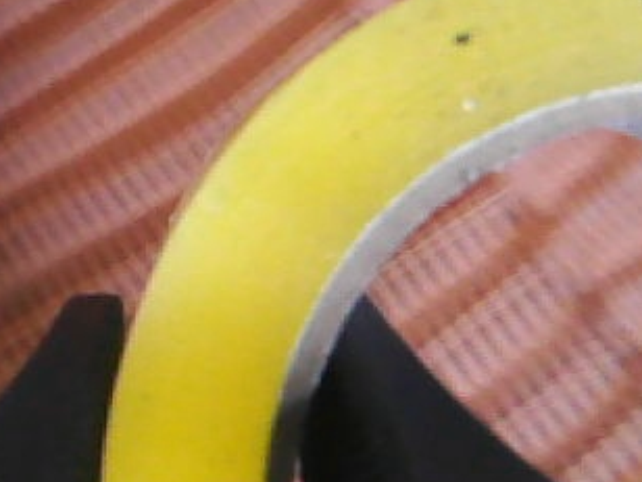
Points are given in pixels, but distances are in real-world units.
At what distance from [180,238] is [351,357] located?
1.9cm

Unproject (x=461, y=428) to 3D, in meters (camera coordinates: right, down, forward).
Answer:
(0.011, 0.014, 0.085)

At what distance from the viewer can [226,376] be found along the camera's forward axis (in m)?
0.089

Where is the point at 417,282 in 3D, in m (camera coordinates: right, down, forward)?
(0.026, 0.011, 0.286)

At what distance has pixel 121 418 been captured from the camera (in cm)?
8.8

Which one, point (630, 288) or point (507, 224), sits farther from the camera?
point (507, 224)

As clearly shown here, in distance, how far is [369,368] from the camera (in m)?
0.093

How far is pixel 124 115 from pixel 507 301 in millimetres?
120

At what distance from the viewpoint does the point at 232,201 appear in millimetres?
89

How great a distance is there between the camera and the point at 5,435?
0.272ft

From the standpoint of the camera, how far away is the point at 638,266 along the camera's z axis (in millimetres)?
242

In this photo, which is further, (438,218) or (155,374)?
(438,218)

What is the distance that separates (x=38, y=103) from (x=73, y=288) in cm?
5.6

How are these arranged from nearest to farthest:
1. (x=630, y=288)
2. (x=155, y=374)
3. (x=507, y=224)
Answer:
(x=155, y=374) → (x=630, y=288) → (x=507, y=224)

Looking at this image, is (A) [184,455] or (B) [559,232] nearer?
(A) [184,455]

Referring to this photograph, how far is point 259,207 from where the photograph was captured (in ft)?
0.291

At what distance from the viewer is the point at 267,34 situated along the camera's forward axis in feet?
0.968

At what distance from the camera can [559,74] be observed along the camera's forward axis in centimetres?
8.9

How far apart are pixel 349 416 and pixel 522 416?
198 mm

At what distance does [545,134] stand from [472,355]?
0.645ft

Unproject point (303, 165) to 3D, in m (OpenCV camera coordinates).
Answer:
(-0.002, -0.006, 0.089)

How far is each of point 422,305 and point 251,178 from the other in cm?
20.1

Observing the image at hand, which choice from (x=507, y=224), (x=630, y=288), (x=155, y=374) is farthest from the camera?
(x=507, y=224)
